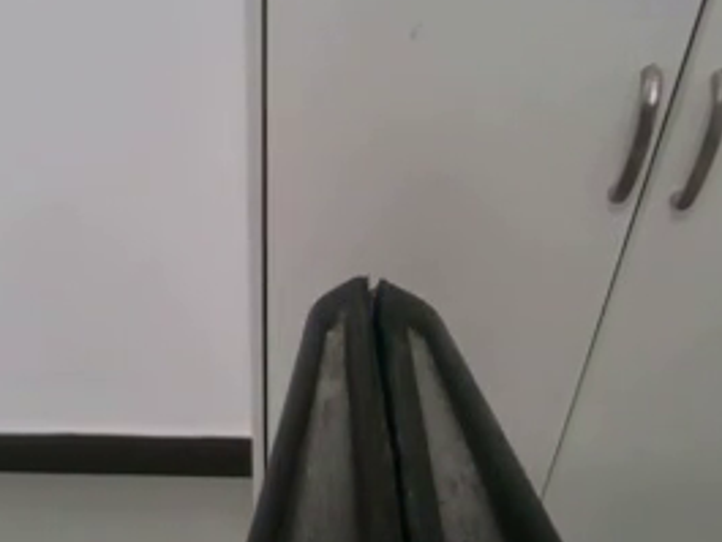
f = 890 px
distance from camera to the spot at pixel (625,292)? Estimated at 715mm.
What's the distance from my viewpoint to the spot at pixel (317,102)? 579mm.
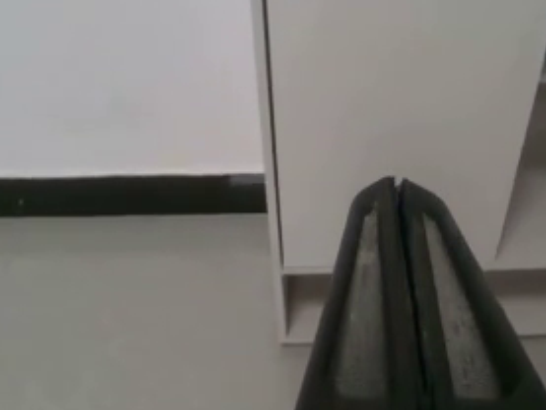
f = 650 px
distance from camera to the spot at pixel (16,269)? Estimated at 1047mm.
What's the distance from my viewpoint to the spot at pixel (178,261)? 1043mm.
